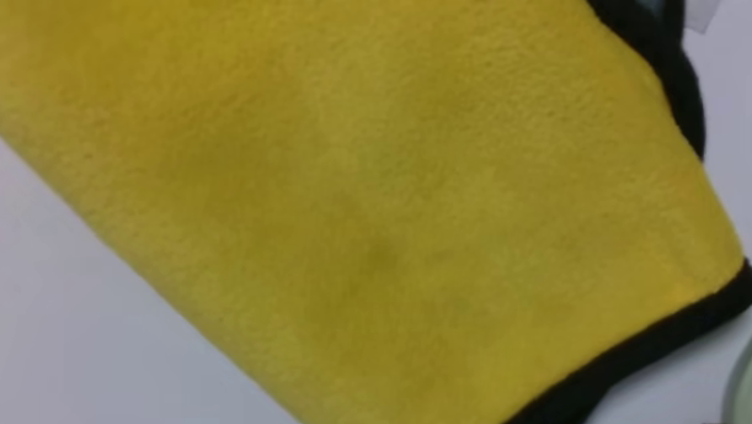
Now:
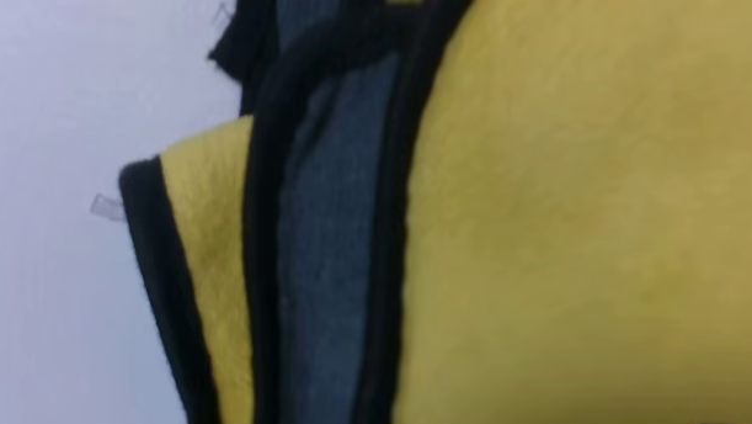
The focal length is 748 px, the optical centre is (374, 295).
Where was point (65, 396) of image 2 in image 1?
out of view
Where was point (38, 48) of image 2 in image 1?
out of view
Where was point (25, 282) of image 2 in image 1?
out of view
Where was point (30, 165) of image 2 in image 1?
out of view
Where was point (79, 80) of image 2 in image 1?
out of view
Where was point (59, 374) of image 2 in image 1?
out of view
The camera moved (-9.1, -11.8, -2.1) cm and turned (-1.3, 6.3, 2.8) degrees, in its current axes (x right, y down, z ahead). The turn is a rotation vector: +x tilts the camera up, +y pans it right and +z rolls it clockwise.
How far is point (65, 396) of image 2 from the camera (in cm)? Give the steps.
Same point in image 1: out of view, so can't triangulate
Estimated depth ≈ 18.7 cm
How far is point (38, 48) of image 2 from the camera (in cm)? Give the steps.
Same point in image 1: out of view, so can't triangulate
Estimated depth ≈ 17.1 cm
